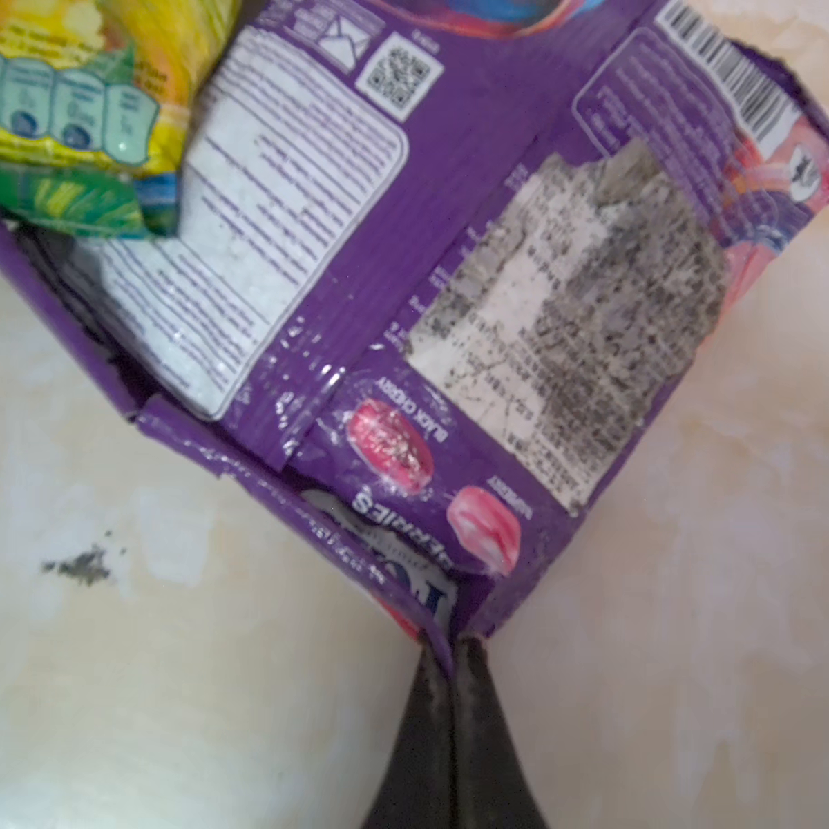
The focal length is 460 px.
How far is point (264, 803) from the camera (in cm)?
9.0
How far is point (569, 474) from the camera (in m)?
0.086
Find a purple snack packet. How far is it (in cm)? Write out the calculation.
Position in the image: (490, 208)
Edge pixels: (225, 56), (659, 408)
Span in pixels = √((659 - 225)² + (408 - 56)²) = 559 px
True span ≈ 10.3 cm
Depth = focal length · true span / span in pixels = 460 · 10.3 / 559 = 8.5 cm
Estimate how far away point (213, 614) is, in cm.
9.6
